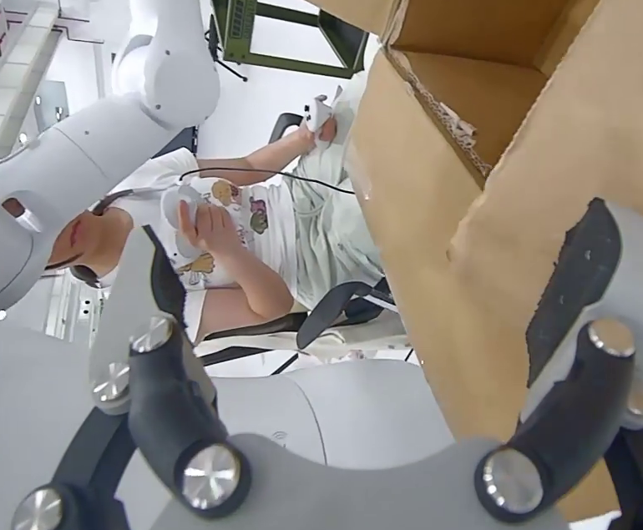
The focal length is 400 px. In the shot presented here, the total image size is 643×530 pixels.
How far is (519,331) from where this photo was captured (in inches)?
7.35

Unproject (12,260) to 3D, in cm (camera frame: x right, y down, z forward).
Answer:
(-30.9, -0.5, 43.3)

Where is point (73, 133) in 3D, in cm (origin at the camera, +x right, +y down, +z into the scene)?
(-26.2, -13.9, 43.4)

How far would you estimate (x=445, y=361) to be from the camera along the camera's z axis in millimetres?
245

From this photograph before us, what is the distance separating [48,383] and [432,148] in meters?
0.31

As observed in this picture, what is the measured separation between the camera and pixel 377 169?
303 millimetres

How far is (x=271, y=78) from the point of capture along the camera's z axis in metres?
3.19

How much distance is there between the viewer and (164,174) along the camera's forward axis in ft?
2.88

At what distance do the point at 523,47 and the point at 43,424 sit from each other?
0.46 metres

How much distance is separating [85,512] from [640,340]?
0.339ft

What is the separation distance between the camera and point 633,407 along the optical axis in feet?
0.24

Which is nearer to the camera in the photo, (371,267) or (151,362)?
(151,362)

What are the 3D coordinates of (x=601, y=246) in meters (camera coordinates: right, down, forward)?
(0.062, -0.003, 0.080)

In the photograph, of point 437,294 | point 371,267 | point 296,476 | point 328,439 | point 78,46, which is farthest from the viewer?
point 78,46

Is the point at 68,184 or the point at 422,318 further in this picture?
the point at 68,184

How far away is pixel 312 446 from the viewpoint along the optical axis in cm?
38.7

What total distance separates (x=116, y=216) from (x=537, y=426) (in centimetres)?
83.1

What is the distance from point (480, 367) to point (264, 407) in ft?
0.81

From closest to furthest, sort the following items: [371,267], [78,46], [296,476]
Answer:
[296,476], [371,267], [78,46]

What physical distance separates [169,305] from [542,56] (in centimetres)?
36.4

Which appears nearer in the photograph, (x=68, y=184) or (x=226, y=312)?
(x=68, y=184)

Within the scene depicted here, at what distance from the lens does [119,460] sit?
0.09 metres

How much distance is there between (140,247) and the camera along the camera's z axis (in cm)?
11.4
